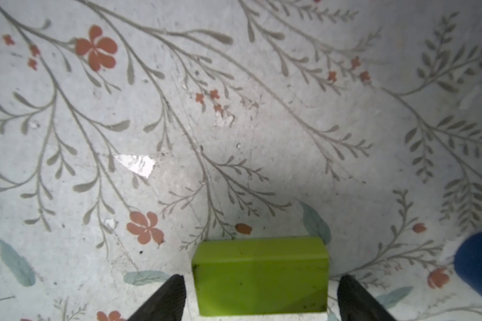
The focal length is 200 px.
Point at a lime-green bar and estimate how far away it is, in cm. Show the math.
Pixel: (260, 275)
Endpoints: (193, 279), (329, 273)
Span in pixels = √((329 − 193)² + (279 − 273)²) = 136 px
Real span ≈ 5.9 cm
Depth = focal length × real span ÷ span in pixels = 200 × 5.9 ÷ 136 = 8.7 cm
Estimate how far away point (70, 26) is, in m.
0.076
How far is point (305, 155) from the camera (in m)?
0.089
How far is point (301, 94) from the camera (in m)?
0.083
